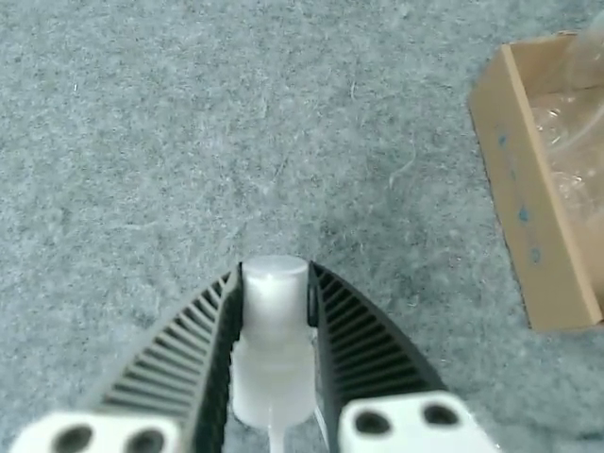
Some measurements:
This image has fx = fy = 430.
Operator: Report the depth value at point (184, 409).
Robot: Maybe 8.1 centimeters.
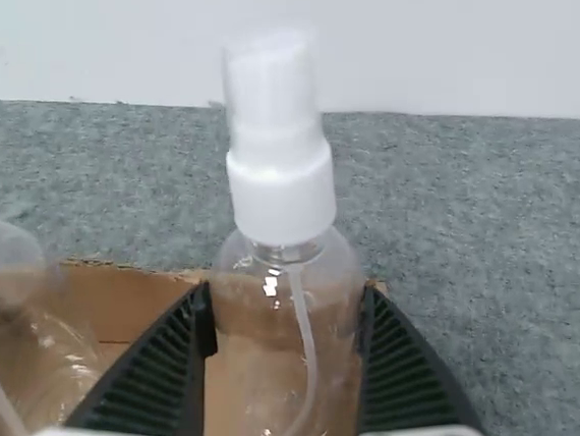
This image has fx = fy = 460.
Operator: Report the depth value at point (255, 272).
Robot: Maybe 12.0 centimeters.
